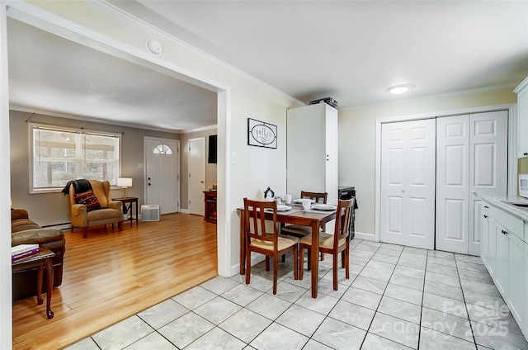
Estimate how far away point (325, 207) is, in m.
2.71
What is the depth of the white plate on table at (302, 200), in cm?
303.7
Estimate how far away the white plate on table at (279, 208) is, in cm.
262.7
